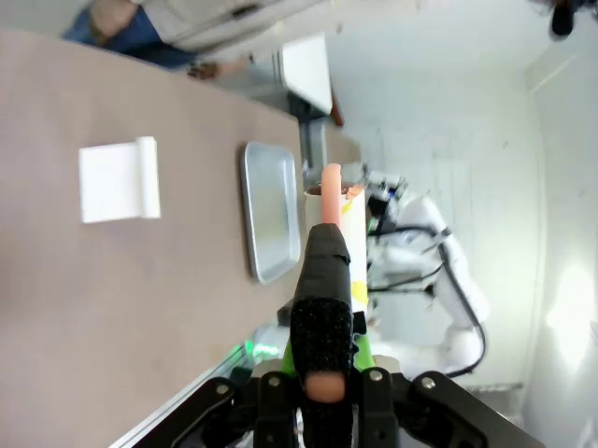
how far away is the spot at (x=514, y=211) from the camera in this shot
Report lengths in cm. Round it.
306
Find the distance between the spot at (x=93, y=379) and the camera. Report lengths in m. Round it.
0.39
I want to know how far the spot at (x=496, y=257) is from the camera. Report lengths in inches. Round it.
126
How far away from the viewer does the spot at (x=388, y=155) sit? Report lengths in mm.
3565
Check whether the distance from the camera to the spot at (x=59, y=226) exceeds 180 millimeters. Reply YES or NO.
YES.
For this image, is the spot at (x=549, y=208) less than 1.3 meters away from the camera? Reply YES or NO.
NO.
